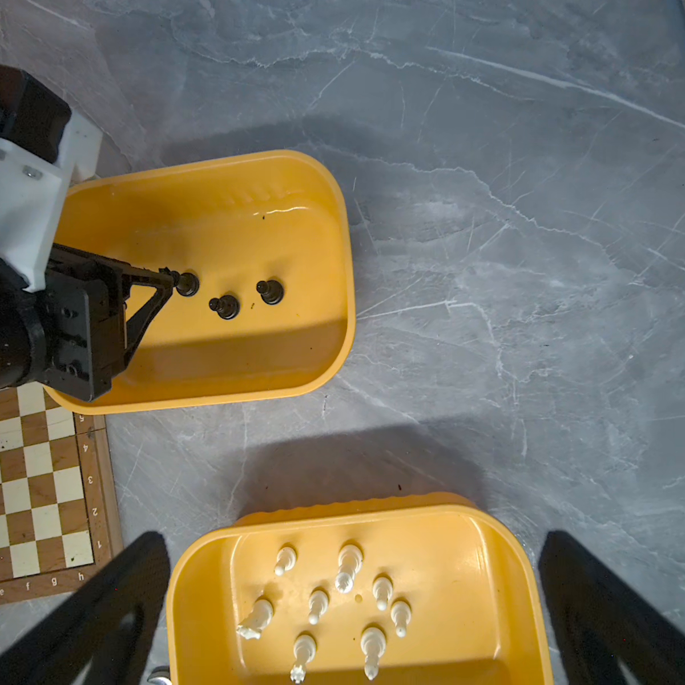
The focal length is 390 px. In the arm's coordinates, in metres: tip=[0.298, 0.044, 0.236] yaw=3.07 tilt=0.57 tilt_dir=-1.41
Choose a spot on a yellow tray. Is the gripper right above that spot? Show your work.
Yellow tray: pixel (237, 220)
Spot straight below the gripper: (388, 421)
Gap right in the image ≈ -0.131 m
Gap up in the image ≈ 0.163 m
Image right, in the arm's axes = (cos(yaw), sin(yaw)) = (cos(3.07), sin(3.07)) = (-0.997, 0.072)
Image up, in the arm's axes = (-sin(yaw), cos(yaw)) = (-0.072, -0.997)
Move = gap right × image right + gap up × image up = -0.131 × (-0.997, 0.072) + 0.163 × (-0.072, -0.997) = (0.119, -0.172) m
New position = tip + move = (0.298, 0.044) + (0.119, -0.172) = (0.417, -0.128) m
Length of the move = √(0.119² + (-0.172)²) = 0.209 m
Lined up (within 0.02 m)? 0.209 ≥ 0.02, so no
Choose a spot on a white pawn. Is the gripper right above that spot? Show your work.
White pawn: pixel (249, 629)
Spot straight below the gripper: (388, 421)
Gap right in the image ≈ -0.104 m
Gap up in the image ≈ -0.142 m
Image right, in the arm's axes = (cos(yaw), sin(yaw)) = (cos(3.07), sin(3.07)) = (-0.997, 0.072)
Image up, in the arm's axes = (-sin(yaw), cos(yaw)) = (-0.072, -0.997)
Move = gap right × image right + gap up × image up = -0.104 × (-0.997, 0.072) + (-0.142) × (-0.072, -0.997) = (0.114, 0.134) m
New position = tip + move = (0.298, 0.044) + (0.114, 0.134) = (0.412, 0.178) m
Length of the move = √(0.114² + 0.134²) = 0.176 m
Lined up (within 0.02 m)? 0.176 ≥ 0.02, so no
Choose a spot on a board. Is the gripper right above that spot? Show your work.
Board: pixel (13, 472)
Spot straight below the gripper: (388, 421)
Gap right in the image ≈ -0.328 m
Gap up in the image ≈ -0.045 m
Image right, in the arm's axes = (cos(yaw), sin(yaw)) = (cos(3.07), sin(3.07)) = (-0.997, 0.072)
Image up, in the arm's axes = (-sin(yaw), cos(yaw)) = (-0.072, -0.997)
Move = gap right × image right + gap up × image up = -0.328 × (-0.997, 0.072) + (-0.045) × (-0.072, -0.997) = (0.330, 0.021) m
New position = tip + move = (0.298, 0.044) + (0.330, 0.021) = (0.628, 0.065) m
Length of the move = √(0.330² + 0.021²) = 0.331 m
Lined up (within 0.02 m)? 0.331 ≥ 0.02, so no
